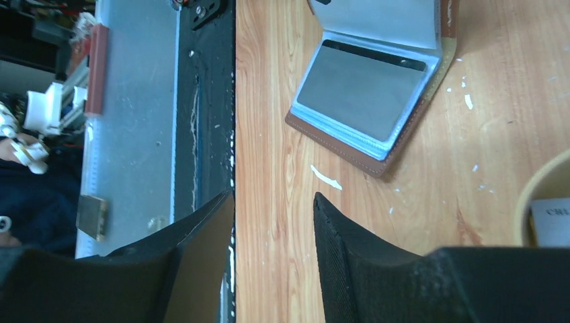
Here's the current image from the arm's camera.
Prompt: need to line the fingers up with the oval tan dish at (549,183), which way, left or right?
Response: Should be right.

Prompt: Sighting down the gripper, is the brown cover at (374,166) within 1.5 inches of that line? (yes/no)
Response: no

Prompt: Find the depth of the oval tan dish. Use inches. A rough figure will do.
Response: 5 inches.

